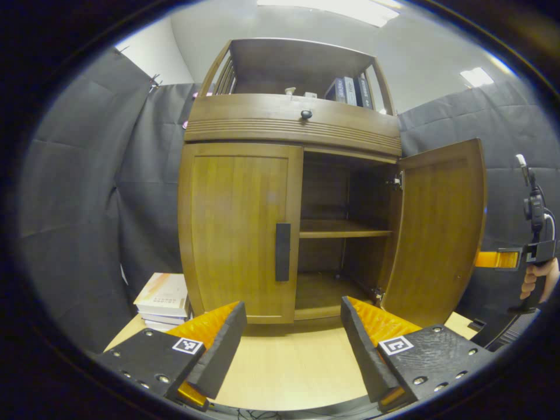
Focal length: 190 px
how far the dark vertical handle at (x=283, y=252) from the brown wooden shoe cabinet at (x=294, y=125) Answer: 13.3 in
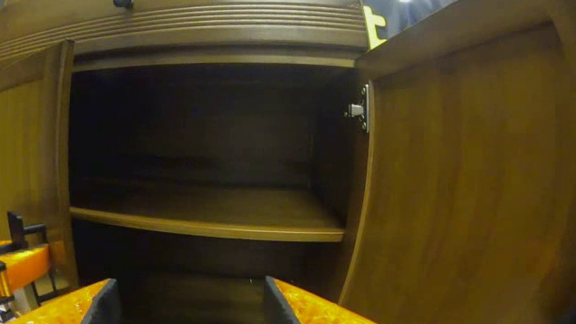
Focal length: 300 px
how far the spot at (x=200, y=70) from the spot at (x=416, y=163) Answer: 11.2 in
